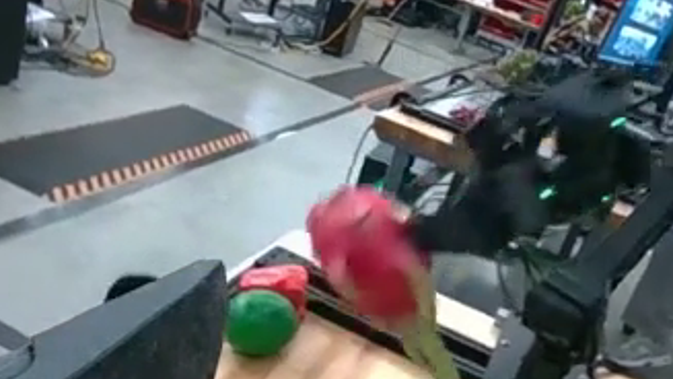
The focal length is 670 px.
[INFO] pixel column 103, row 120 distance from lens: 3.45 metres
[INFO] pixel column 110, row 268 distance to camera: 2.33 metres
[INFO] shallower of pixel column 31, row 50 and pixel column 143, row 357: pixel column 143, row 357
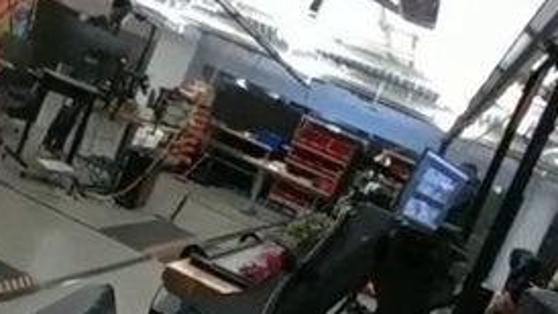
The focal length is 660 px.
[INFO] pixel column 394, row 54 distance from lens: 5.47 metres
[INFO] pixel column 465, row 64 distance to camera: 5.35 metres
